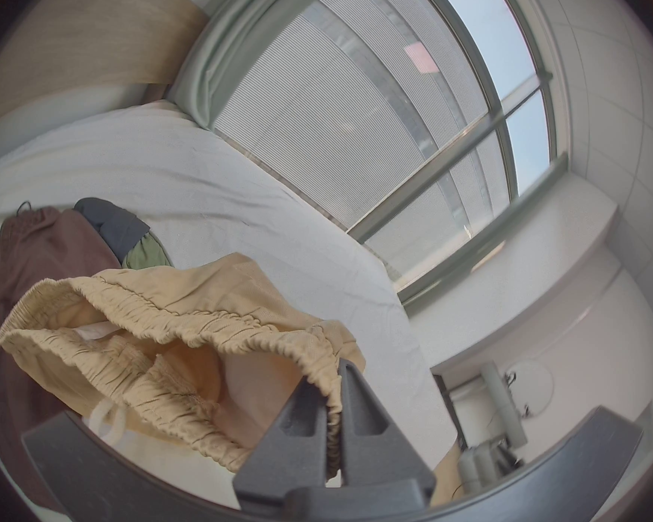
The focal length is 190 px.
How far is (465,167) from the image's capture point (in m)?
1.267

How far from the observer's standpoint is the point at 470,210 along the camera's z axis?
1571 mm

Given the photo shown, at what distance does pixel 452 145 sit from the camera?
1.185 meters

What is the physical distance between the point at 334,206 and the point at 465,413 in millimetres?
2795

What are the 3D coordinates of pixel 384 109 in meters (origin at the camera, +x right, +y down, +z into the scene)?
(0.373, -0.983, 1.020)

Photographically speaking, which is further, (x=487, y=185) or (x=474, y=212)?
(x=474, y=212)

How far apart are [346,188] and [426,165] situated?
2.197 ft

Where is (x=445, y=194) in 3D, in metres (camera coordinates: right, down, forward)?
(1.001, -0.564, 1.416)

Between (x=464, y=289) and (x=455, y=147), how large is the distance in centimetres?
138.3

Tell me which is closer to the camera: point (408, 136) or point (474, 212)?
point (408, 136)

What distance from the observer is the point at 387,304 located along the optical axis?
1150 millimetres

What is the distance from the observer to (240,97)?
2.719ft

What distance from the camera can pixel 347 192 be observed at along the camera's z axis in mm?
1388

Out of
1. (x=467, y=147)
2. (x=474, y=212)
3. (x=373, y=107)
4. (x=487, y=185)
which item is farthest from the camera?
(x=474, y=212)

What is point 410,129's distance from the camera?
1128 mm

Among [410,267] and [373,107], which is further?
[410,267]

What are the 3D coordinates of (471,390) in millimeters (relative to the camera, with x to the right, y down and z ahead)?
(1748, 1570, 1698)

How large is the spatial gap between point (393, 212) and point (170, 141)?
1.419m

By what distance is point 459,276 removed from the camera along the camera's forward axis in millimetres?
1808

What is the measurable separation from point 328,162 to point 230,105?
703mm

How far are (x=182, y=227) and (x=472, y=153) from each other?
1.888 meters

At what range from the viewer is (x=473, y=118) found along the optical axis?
1.074m

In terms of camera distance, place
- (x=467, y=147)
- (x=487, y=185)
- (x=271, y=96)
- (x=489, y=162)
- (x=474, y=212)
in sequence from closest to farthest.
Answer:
(x=271, y=96), (x=467, y=147), (x=489, y=162), (x=487, y=185), (x=474, y=212)
